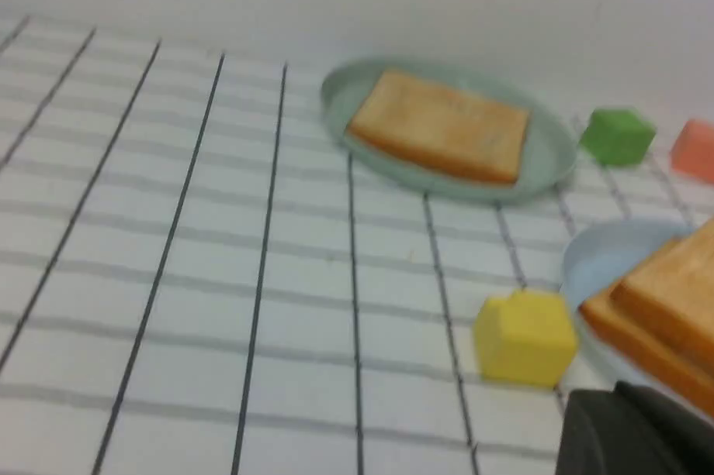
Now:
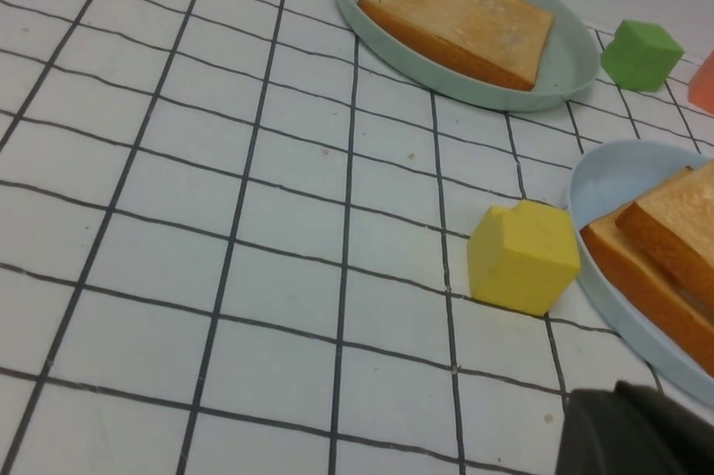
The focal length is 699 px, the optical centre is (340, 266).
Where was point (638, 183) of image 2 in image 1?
[629, 255]
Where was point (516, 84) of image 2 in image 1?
[501, 179]
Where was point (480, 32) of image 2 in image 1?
[462, 135]
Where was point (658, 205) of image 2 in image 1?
[647, 280]
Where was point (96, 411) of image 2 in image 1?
out of view
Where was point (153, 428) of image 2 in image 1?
out of view
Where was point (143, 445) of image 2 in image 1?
out of view
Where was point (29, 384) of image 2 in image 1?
out of view
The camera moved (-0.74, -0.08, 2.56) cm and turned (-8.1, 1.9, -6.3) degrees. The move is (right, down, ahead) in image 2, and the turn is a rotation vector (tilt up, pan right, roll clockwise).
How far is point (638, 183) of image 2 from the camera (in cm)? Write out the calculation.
In image 1: (629, 255)
Lens distortion: small
Without the rotation = (629, 255) rotated by (8.1, -1.9, 6.3) degrees = (610, 187)
Shift in x = 610 − 638 = -28 px
Pixels from centre = 610 − 340 = 270 px
Depth = (focal length × move right − pixels from centre × move ahead) ÷ shift = (699 × (-0.74) − 270 × 2.56) ÷ (-28) = (-517.26 − 691.2) ÷ (-28) = -1208.46 ÷ (-28) = 43.2 cm
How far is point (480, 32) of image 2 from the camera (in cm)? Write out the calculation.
In image 1: (462, 135)
Lens distortion: small
Without the rotation = (462, 135) rotated by (8.1, -1.9, 6.3) degrees = (462, 44)
Shift in x = 462 − 480 = -18 px
Pixels from centre = 462 − 340 = 122 px
Depth = (focal length × move right − pixels from centre × move ahead) ÷ shift = (699 × (-0.74) − 122 × 2.56) ÷ (-18) = (-517.26 − 312.32) ÷ (-18) = -829.58 ÷ (-18) = 46.1 cm
